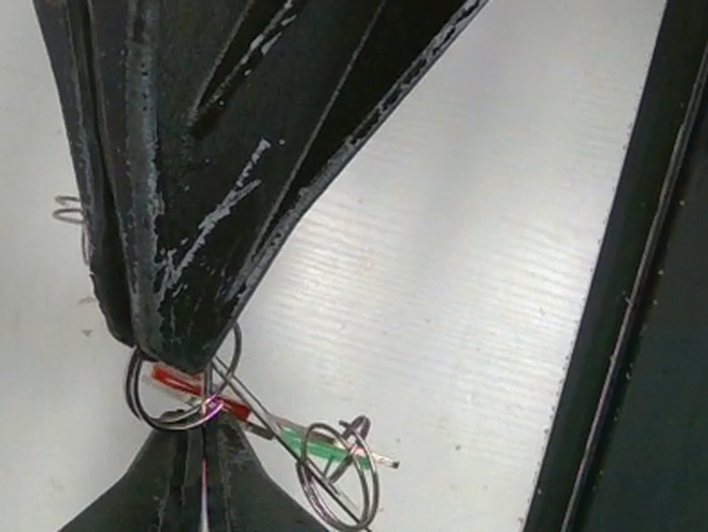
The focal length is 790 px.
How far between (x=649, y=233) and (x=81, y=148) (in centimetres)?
36.2

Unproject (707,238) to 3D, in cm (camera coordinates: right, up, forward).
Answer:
(16.8, 1.2, 41.7)

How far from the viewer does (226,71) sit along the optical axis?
0.10 metres

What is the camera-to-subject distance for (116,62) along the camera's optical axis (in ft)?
0.31

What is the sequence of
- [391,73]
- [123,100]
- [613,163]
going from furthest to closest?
[613,163] > [391,73] > [123,100]

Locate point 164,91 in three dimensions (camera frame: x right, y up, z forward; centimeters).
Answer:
(-2.4, 2.2, 9.9)

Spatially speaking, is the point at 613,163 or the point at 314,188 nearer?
the point at 314,188

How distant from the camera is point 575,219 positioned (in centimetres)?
40.9

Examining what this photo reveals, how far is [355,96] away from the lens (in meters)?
0.12

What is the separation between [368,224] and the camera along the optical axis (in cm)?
39.6

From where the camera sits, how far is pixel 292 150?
0.12m

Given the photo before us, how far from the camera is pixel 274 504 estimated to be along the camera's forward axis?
0.309ft

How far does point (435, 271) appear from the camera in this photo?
1.307ft

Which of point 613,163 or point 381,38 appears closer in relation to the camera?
point 381,38

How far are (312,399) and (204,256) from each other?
282 mm

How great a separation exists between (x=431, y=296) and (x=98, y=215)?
0.985ft

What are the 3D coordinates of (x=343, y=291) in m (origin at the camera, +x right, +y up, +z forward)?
(-0.007, -0.013, 0.392)

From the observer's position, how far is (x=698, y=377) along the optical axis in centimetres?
41.2

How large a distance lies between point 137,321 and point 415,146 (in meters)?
0.31

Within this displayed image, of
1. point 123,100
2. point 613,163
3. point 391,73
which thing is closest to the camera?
point 123,100

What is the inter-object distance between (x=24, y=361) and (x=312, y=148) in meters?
0.30

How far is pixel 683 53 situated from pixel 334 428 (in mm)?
251

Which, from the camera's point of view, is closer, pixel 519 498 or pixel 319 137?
pixel 319 137
